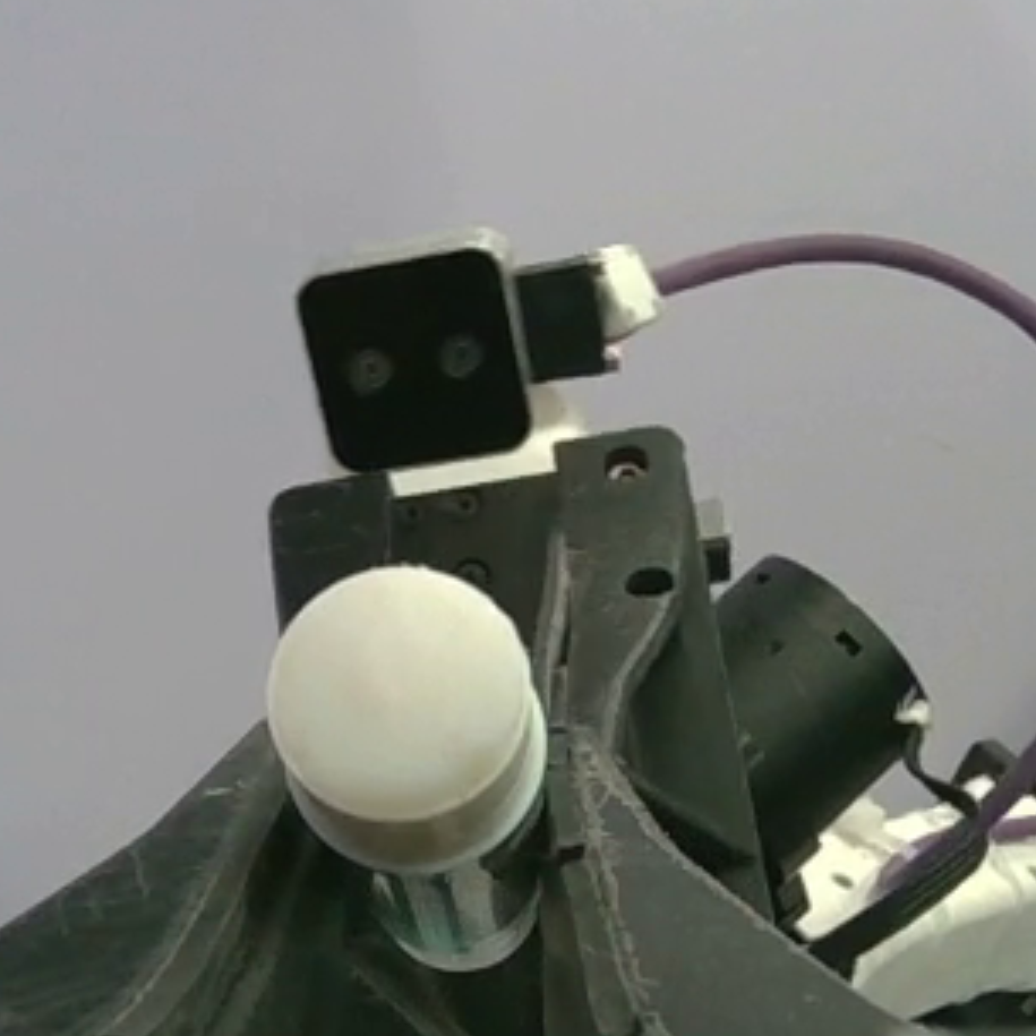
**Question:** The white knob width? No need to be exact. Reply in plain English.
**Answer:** Something like 18 mm.

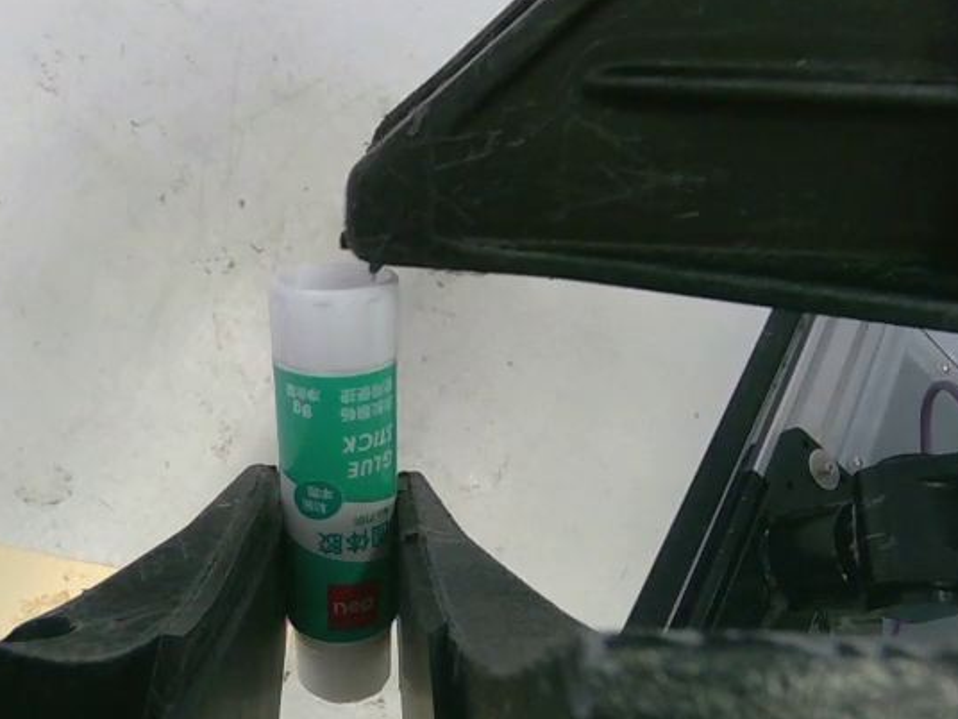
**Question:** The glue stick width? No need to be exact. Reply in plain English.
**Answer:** Something like 18 mm.

